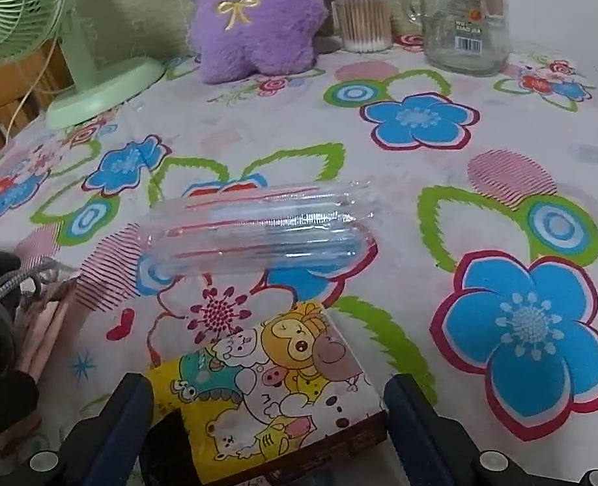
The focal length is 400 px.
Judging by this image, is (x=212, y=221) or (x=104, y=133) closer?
(x=212, y=221)

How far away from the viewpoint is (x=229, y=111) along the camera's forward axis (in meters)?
0.321

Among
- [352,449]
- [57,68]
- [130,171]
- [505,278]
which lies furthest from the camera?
[57,68]

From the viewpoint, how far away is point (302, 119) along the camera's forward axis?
284mm

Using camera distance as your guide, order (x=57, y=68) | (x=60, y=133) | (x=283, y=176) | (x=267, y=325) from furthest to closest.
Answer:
1. (x=57, y=68)
2. (x=60, y=133)
3. (x=283, y=176)
4. (x=267, y=325)

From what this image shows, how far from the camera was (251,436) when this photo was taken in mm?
99

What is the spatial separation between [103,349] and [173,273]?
1.98 inches

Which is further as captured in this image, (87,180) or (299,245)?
(87,180)

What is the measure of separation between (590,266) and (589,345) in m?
0.044

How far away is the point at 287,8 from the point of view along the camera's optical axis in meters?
0.332

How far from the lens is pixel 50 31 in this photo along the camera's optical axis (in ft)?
1.061

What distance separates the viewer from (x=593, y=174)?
0.194 metres

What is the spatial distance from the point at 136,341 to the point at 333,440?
10.3 centimetres

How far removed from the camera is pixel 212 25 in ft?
1.133

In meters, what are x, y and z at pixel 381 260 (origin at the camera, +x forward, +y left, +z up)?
(0.173, -0.036, -0.007)

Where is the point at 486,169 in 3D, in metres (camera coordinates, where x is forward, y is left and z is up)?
(0.209, -0.107, 0.043)

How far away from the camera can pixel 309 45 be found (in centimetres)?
35.6

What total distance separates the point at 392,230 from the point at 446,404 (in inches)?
3.45

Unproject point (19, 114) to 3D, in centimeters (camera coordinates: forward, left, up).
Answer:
(61.1, 53.0, 26.4)

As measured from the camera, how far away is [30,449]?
0.125 meters

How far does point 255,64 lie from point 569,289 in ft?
1.095

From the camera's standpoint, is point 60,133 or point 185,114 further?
point 60,133

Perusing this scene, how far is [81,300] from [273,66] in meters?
0.277
